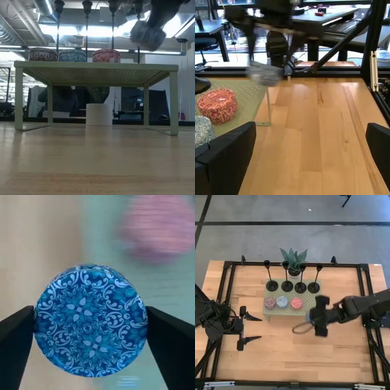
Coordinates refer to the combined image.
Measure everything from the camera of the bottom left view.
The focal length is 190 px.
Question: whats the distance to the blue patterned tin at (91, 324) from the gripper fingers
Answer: 1.2 cm away.

